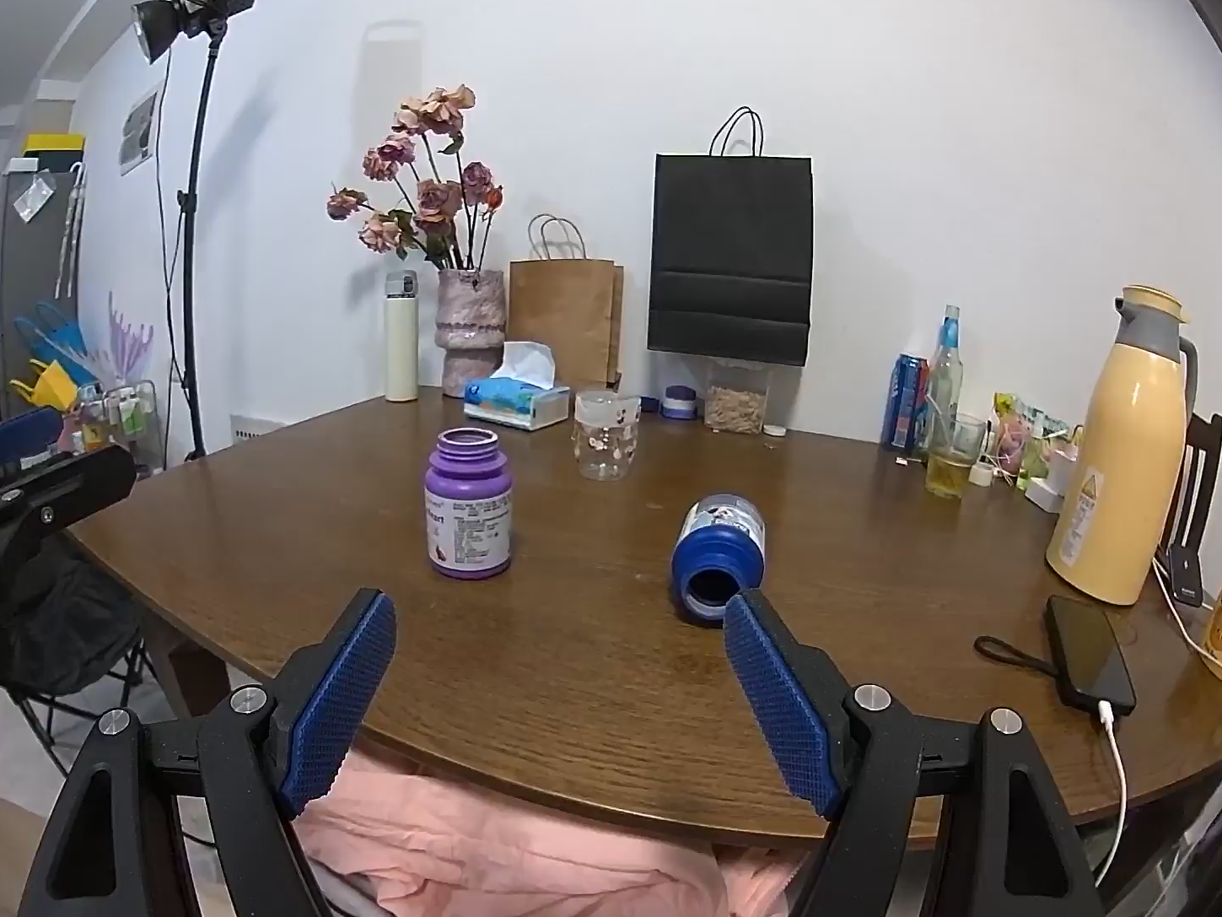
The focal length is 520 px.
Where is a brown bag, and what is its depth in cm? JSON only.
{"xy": [561, 300], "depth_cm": 89.0}
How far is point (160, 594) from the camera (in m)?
0.292
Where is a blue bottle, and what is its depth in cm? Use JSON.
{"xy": [720, 544], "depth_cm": 31.2}
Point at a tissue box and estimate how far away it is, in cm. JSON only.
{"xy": [514, 403], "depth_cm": 74.7}
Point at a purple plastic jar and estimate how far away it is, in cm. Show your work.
Location: (467, 483)
Opposite edges: (426, 502), (510, 502)
Size in the image = 510 - 426 = 84 px
True size ≈ 5.9 cm
Distance from the camera = focal length × true size / size in the image = 520 × 5.9 / 84 = 36.5 cm
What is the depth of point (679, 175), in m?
0.711
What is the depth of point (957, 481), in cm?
54.4
